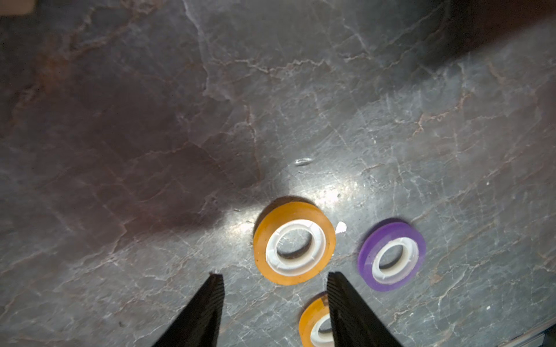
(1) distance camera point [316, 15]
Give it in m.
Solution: 0.097 meters.
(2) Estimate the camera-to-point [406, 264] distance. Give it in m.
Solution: 0.153 meters.
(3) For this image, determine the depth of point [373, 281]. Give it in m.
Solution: 0.148 meters.
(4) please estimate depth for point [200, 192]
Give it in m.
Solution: 0.110 meters.
